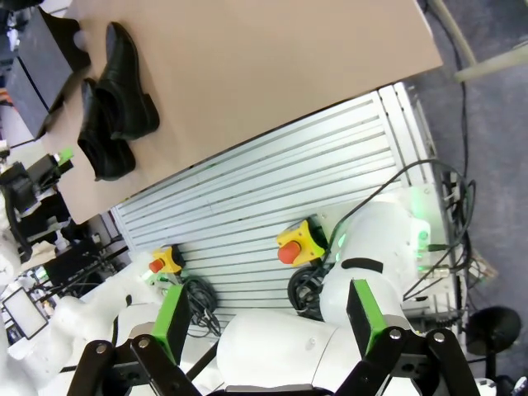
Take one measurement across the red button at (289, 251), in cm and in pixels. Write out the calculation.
True size ≈ 4.8 cm
Edge pixels: (281, 260), (298, 243)
Size in pixels = √((298 − 281)² + (260 − 243)²) = 24 px
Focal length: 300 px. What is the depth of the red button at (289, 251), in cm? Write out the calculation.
Depth = focal length × true size / size in pixels = 300 × 4.8 / 24 = 60.0 cm
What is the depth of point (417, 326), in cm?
56.4
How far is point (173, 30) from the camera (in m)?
0.462
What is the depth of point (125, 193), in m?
0.720
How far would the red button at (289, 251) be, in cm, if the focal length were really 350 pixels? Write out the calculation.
Depth = focal length × true size / size in pixels = 350 × 4.8 / 24 = 70.0 cm
